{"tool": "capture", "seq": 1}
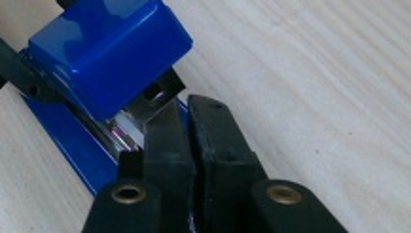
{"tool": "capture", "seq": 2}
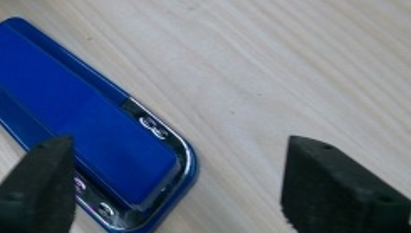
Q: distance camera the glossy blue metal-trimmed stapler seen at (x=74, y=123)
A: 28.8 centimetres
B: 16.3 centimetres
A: B
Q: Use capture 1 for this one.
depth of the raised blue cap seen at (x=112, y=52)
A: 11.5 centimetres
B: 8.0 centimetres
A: B
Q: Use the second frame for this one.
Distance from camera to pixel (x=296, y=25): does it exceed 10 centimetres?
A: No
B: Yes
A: B
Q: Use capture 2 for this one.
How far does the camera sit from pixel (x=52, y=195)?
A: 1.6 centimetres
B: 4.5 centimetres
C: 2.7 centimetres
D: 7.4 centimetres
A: D
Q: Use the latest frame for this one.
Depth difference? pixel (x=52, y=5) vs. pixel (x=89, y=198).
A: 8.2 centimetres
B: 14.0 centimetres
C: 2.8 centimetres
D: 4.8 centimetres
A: D
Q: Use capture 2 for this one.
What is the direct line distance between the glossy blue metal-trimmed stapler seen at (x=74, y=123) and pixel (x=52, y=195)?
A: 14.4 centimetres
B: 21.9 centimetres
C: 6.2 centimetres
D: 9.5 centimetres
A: D
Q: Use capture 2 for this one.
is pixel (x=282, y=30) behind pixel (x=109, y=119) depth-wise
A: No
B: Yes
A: B
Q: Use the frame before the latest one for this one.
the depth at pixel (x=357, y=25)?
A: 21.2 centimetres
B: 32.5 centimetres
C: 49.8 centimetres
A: A
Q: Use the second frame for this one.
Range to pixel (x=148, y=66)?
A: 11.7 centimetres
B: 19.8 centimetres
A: B
